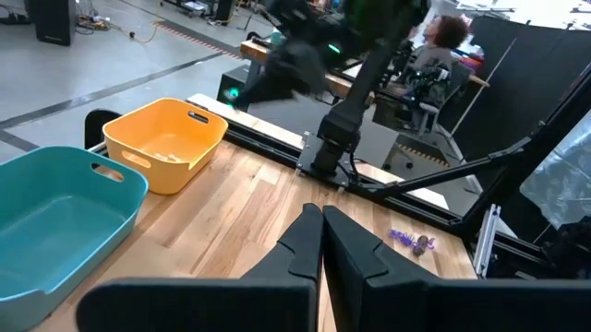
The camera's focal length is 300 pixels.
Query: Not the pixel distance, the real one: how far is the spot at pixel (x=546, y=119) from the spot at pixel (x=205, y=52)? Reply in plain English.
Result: Somewhere around 162.2 inches.
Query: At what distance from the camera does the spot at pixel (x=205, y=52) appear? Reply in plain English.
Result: It's about 157.8 inches away.
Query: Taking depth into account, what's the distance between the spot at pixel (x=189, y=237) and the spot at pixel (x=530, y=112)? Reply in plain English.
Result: The distance is about 137.4 inches.
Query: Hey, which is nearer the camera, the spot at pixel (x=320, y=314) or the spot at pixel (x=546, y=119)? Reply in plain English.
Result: It looks like the spot at pixel (x=320, y=314) is nearer.
